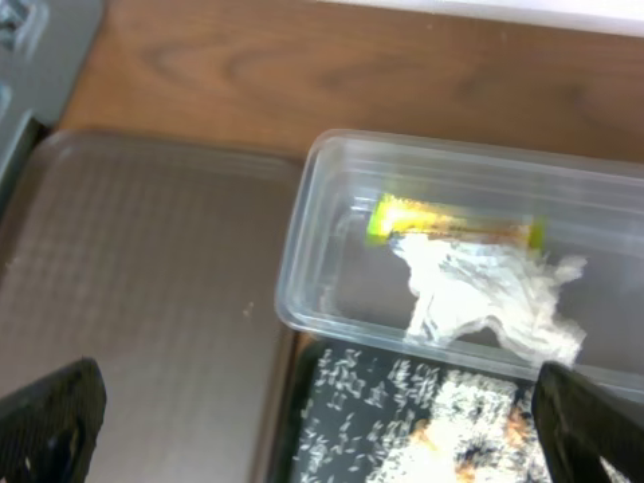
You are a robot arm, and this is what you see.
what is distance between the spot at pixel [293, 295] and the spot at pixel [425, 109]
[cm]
about 24.6 cm

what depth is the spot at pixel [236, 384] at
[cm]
about 35.1 cm

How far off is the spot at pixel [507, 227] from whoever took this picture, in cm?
about 34.5 cm

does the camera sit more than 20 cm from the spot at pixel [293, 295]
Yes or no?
yes

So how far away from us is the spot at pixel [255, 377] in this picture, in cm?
about 35.1 cm

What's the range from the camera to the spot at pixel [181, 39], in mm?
about 465 mm

